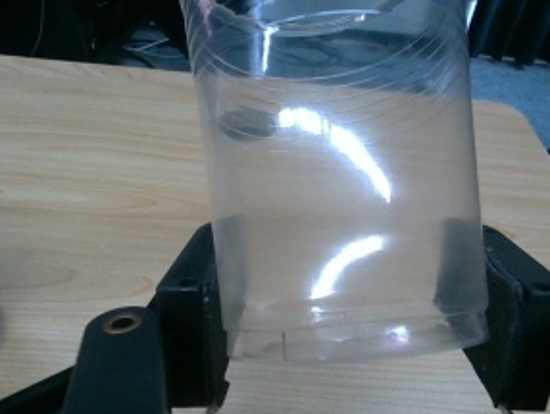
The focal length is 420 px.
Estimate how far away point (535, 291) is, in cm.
6.8
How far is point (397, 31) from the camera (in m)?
0.070
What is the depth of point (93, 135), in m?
0.314
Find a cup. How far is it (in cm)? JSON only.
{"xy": [337, 193], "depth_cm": 7.1}
